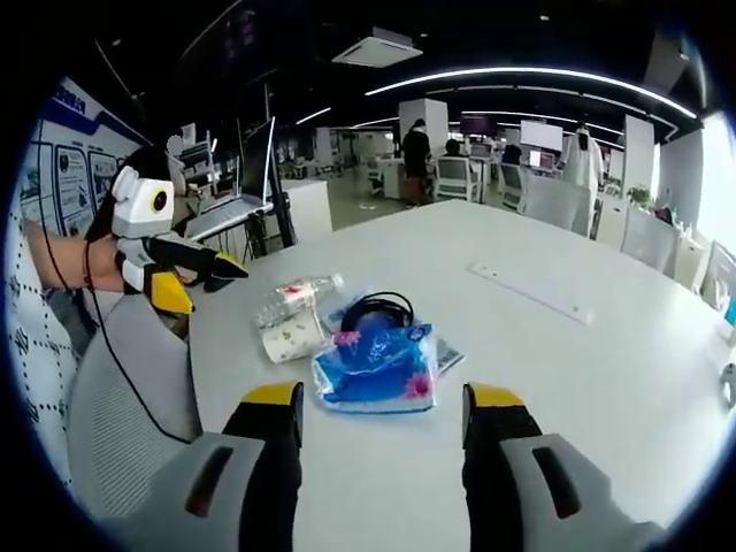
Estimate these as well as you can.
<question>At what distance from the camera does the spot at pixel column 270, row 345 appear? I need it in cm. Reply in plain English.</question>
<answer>The spot at pixel column 270, row 345 has a depth from the camera of 29.2 centimetres.</answer>
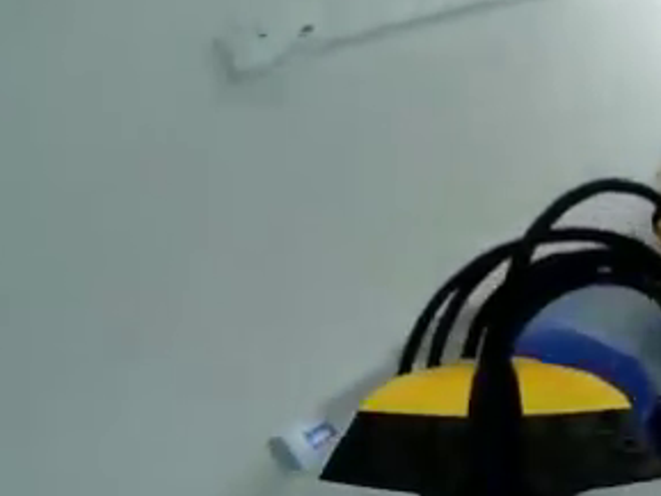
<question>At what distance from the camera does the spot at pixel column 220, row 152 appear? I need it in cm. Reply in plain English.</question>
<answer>The spot at pixel column 220, row 152 has a depth from the camera of 29.1 centimetres.</answer>
